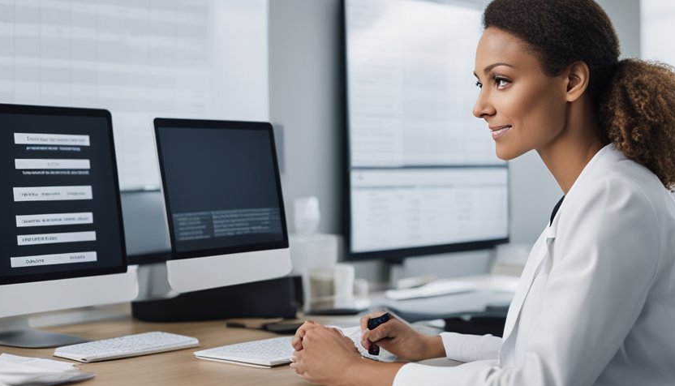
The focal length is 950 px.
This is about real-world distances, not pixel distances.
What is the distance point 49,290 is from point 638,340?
1.09 meters

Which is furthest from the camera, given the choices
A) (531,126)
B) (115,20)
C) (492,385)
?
(115,20)

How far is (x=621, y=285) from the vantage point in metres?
1.38

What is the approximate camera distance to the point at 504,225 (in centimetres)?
361

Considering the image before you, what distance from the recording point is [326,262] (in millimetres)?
2671

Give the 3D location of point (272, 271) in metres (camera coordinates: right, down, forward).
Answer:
(-0.16, 0.19, 2.31)

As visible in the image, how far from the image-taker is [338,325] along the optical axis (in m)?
2.25

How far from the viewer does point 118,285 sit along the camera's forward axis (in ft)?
6.51

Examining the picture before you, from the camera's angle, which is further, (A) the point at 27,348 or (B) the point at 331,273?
(B) the point at 331,273

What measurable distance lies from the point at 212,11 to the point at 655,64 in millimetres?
1348

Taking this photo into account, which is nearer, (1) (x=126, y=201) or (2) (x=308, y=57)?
(1) (x=126, y=201)

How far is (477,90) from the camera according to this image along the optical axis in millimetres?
3591

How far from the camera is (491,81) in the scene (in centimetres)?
167

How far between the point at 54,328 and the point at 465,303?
115 cm

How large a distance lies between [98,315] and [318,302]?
0.59m

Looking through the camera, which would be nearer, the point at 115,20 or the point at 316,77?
the point at 115,20

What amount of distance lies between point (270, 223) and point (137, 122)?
18.1 inches

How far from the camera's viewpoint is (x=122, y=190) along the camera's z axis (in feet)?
7.90

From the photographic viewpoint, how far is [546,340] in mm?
1346

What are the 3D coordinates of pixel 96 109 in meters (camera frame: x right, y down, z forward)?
(-0.52, -0.18, 1.99)

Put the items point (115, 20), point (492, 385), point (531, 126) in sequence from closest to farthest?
1. point (492, 385)
2. point (531, 126)
3. point (115, 20)

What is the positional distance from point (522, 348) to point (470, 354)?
29cm

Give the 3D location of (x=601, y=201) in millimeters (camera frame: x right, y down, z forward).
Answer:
(385, 12, 1425)
